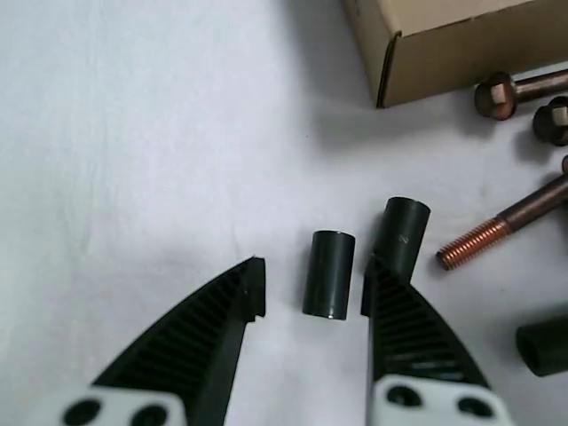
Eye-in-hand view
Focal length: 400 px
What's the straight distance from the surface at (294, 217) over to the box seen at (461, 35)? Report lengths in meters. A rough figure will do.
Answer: about 0.09 m
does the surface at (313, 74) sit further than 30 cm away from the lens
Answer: no
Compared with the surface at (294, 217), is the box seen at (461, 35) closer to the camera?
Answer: yes
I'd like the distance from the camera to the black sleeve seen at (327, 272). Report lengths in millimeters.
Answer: about 156 mm
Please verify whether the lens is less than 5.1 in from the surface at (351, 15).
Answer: no
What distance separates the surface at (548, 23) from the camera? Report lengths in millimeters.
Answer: about 150 mm
